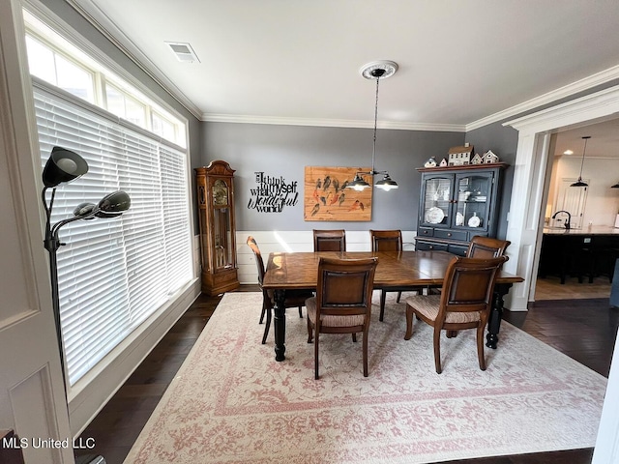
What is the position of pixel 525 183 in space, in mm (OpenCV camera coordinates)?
(2700, -610, 3125)

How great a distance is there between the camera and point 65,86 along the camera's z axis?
1.58 meters

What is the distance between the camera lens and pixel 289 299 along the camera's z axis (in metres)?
2.40

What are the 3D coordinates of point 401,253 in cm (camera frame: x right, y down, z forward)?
(112, 26, 304)

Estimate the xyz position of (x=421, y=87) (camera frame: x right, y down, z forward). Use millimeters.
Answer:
(1208, -1563, 2705)

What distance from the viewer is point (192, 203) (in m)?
3.46

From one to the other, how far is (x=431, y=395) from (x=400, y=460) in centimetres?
60

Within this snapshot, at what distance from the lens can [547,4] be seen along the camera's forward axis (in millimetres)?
1523

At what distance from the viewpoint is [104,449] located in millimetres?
1412

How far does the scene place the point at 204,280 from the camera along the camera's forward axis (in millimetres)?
3643

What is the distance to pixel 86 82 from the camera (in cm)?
175

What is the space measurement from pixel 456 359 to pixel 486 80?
8.92 ft

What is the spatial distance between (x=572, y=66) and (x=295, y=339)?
11.7 ft

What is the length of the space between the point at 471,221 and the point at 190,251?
3.90 m

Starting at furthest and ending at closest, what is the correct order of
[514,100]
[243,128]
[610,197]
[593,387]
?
[610,197] → [243,128] → [514,100] → [593,387]

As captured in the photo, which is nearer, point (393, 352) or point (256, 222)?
point (393, 352)

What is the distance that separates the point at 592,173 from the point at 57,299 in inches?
349

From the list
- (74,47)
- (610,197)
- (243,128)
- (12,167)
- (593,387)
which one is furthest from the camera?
(610,197)

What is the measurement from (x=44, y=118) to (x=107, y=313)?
130 cm

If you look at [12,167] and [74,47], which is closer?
[12,167]

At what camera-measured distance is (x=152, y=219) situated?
96.8 inches

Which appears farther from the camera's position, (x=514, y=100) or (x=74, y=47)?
(x=514, y=100)

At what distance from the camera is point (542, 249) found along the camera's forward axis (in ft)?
14.6
